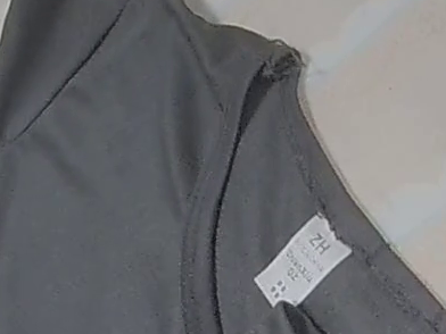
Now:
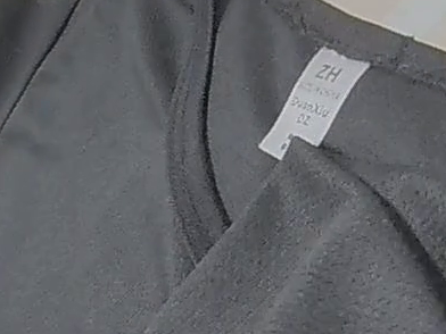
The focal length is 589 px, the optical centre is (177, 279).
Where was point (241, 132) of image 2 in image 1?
[243, 257]
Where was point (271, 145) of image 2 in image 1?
[264, 284]
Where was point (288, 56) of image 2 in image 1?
[292, 202]
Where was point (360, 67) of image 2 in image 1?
[343, 251]
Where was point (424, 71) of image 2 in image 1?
[389, 279]
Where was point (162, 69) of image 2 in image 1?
[186, 156]
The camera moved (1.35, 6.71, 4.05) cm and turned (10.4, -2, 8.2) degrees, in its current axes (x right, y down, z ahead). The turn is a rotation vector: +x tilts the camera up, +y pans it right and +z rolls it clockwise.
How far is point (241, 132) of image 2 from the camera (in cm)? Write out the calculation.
In image 1: (243, 257)
Lens distortion: small
Without the rotation = (243, 257) rotated by (-10.4, 2, -8.2) degrees = (268, 353)
Shift in y = 353 - 132 = 221 px
Pixels from centre = 353 - 279 = 74 px
Depth = (focal length · move down - pixels from centre · move ahead) / shift = (589 · 6.71 - 74 · 4.05) / 221 = (3952.19 - 299.7) / 221 = 3652.49 / 221 = 16.5 cm
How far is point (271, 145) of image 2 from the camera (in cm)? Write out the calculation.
In image 1: (264, 284)
Lens distortion: small
Without the rotation = (264, 284) rotated by (-10.4, 2, -8.2) degrees = (294, 378)
Shift in y = 378 - 145 = 233 px
Pixels from centre = 378 - 279 = 99 px
Depth = (focal length · move down - pixels from centre · move ahead) / shift = (589 · 6.71 - 99 · 4.05) / 233 = (3952.19 - 400.95) / 233 = 3551.24 / 233 = 15.2 cm
